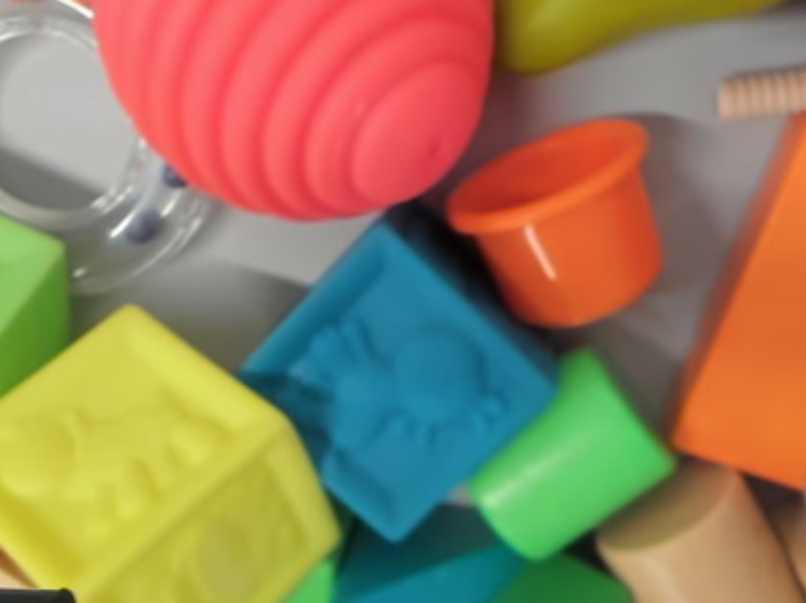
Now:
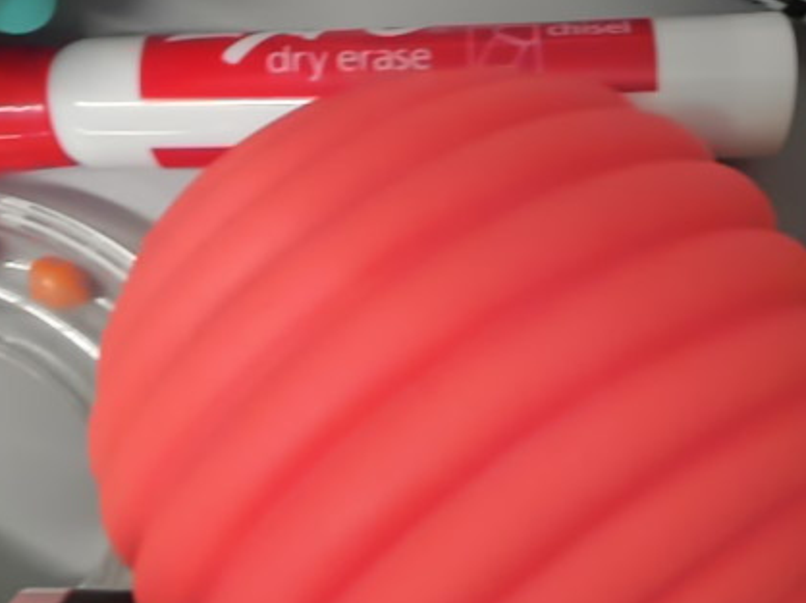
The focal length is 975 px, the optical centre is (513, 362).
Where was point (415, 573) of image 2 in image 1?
out of view
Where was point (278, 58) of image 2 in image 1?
out of view
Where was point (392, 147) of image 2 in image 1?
out of view
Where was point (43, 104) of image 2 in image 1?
out of view
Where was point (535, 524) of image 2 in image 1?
out of view
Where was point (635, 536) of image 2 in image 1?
out of view
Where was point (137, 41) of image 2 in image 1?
out of view
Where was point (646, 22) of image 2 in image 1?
out of view
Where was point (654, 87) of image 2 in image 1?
out of view
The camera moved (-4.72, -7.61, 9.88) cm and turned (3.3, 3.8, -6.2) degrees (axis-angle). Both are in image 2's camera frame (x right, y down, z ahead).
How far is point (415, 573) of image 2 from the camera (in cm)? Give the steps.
Same point in image 1: out of view, so can't triangulate
Depth by eye ≈ 7.1 cm
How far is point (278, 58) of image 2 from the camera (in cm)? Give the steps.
Same point in image 1: out of view, so can't triangulate
Depth by eye ≈ 12.0 cm
